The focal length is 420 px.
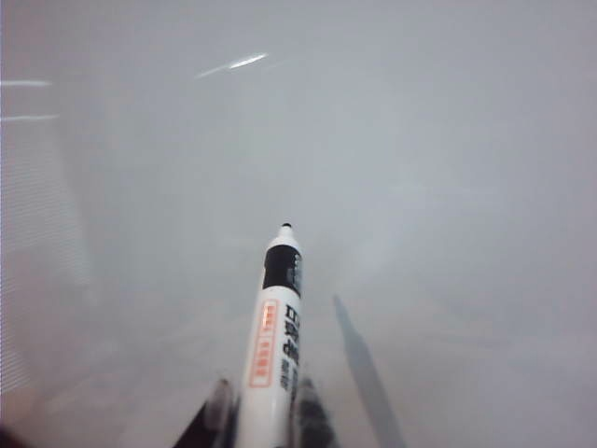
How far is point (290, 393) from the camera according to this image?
0.312ft

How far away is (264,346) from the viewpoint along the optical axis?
0.104m

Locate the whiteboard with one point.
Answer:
(419, 140)

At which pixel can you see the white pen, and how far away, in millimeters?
(272, 336), 107 millimeters
